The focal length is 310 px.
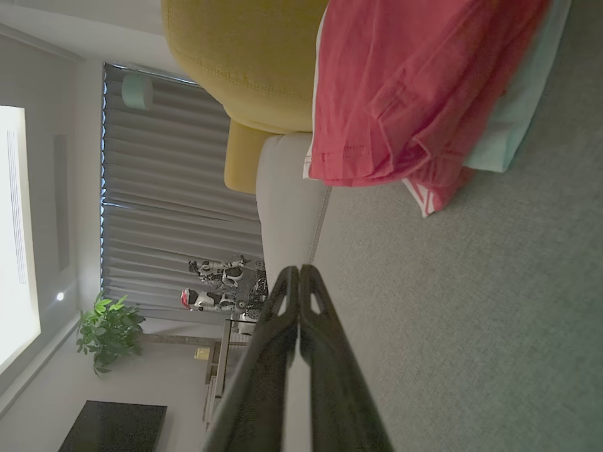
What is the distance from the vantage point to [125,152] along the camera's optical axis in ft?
11.739

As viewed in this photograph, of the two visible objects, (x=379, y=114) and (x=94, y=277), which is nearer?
(x=379, y=114)

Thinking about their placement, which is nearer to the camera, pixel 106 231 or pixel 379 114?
pixel 379 114

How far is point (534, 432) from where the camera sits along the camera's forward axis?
0.382 ft

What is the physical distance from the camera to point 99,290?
388.4 cm

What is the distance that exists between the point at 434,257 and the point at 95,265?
4520 mm

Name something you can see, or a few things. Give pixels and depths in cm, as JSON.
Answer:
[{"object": "red garment", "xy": [402, 88], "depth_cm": 13.9}]

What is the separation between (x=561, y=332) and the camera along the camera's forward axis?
0.377 feet

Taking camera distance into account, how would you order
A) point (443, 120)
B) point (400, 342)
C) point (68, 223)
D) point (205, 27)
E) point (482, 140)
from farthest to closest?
point (68, 223) > point (205, 27) > point (400, 342) > point (482, 140) > point (443, 120)

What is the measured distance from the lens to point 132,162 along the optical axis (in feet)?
11.857

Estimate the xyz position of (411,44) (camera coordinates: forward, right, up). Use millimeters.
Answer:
(158, 54, 89)

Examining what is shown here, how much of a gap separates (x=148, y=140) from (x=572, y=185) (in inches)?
158.82

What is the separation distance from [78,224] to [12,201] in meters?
1.206

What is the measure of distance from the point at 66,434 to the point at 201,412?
1112 mm

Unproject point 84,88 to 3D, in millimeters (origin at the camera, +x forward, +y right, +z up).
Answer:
(3323, -2319, 1474)

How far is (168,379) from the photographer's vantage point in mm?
3118

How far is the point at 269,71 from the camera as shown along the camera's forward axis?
502 millimetres

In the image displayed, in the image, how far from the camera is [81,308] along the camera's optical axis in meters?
3.922
